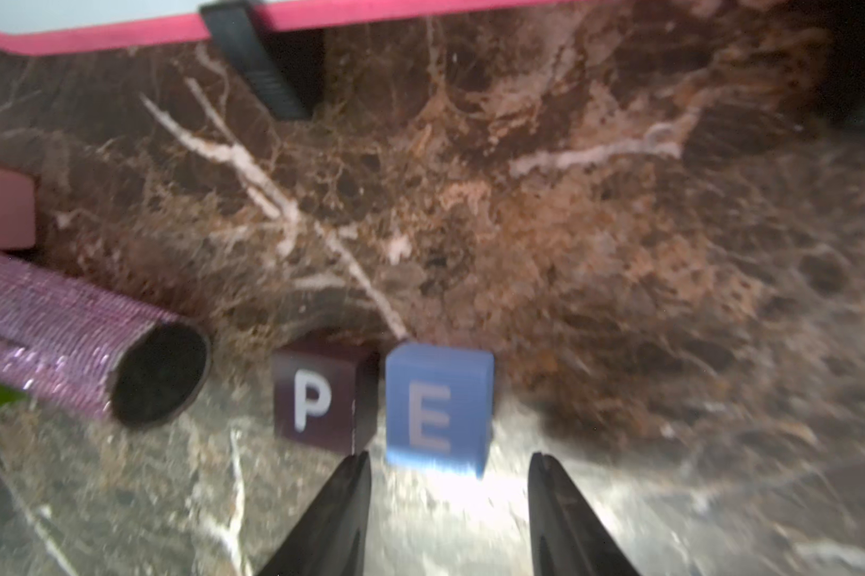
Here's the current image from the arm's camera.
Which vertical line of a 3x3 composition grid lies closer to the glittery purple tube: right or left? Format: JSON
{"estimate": "left"}
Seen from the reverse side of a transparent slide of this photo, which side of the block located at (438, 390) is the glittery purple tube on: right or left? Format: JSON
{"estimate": "right"}
